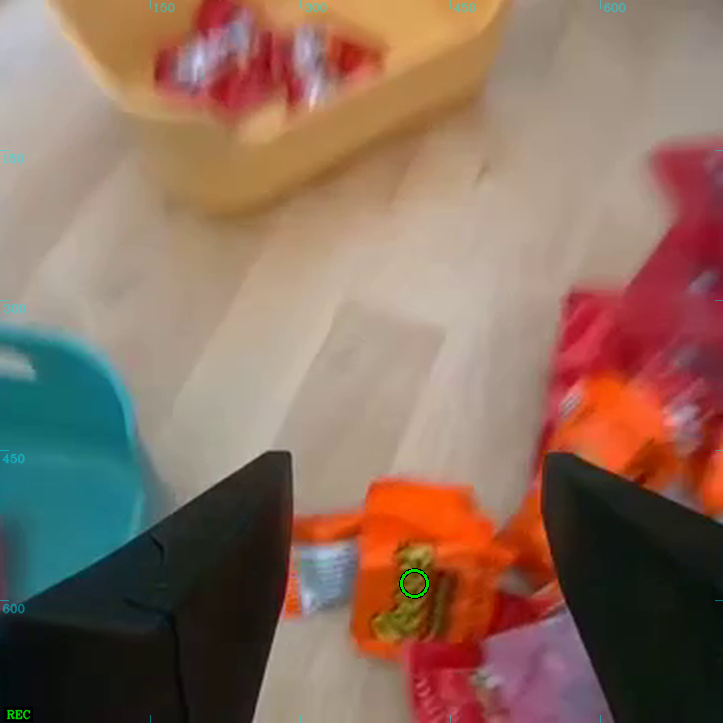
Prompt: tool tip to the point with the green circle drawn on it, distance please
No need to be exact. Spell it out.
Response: four inches

